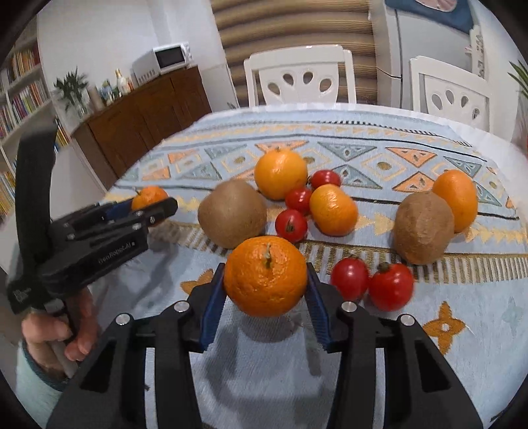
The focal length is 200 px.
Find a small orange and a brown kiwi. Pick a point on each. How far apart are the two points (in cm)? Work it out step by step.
Small orange: pixel (264, 274), depth ≈ 9.3 cm
Brown kiwi: pixel (231, 215), depth ≈ 16.0 cm
Offset across the image ≈ 3.9 cm
Depth offset = 16.0 − 9.3 = 6.7 cm
Distance = √(offset across the image² + depth offset²) = √(3.9² + 6.7²) = 7.8 cm
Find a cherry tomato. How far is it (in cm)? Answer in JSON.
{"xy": [349, 276], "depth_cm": 12.0}
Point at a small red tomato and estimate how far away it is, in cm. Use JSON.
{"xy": [393, 282], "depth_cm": 10.4}
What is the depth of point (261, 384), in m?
0.10
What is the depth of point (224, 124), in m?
0.42
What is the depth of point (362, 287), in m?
0.12
